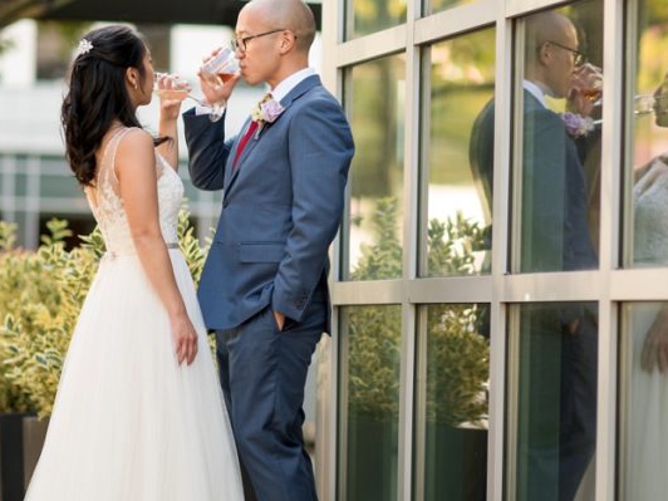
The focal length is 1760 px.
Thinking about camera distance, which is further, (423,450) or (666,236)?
(423,450)

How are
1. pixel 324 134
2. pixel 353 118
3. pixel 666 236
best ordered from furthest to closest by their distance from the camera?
pixel 353 118 > pixel 324 134 > pixel 666 236

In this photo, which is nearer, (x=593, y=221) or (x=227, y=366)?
(x=593, y=221)

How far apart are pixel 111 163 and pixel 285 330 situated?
32.3 inches

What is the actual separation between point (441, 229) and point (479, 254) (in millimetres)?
318

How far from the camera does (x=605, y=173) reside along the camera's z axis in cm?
511

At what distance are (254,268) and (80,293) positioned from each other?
234 centimetres

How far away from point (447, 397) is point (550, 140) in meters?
1.08

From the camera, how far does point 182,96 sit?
21.0 feet

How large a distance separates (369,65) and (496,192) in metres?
1.34

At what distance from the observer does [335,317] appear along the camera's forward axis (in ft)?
23.0

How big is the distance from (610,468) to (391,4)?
2354 mm

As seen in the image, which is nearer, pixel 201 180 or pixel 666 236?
pixel 666 236

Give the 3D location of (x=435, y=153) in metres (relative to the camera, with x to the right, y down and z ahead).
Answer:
(0.36, -0.35, 6.27)

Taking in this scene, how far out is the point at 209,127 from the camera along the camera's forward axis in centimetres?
652

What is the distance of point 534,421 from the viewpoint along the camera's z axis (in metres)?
5.57

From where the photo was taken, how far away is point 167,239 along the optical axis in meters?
6.15

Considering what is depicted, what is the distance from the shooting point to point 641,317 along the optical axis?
197 inches

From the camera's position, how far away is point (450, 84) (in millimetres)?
6208

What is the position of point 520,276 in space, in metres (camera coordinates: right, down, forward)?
(0.59, 0.08, 5.59)

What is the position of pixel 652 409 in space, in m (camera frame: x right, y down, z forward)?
(0.90, 0.45, 4.95)

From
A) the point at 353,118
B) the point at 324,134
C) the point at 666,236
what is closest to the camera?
the point at 666,236

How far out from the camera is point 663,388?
16.0 feet
